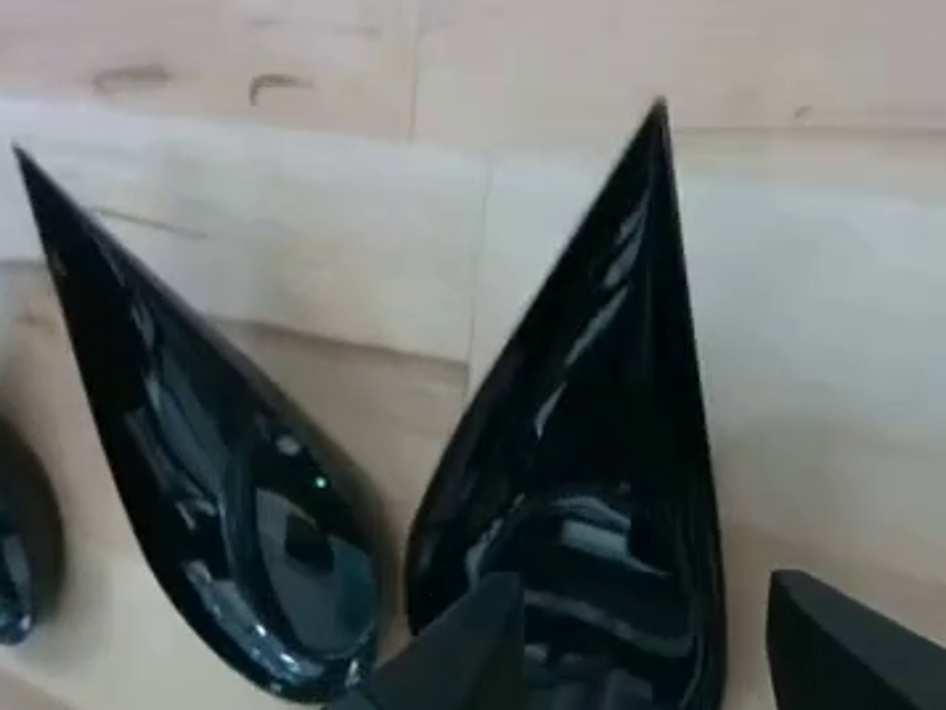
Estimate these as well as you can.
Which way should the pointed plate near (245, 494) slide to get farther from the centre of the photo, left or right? left
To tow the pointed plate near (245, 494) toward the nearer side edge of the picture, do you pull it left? yes
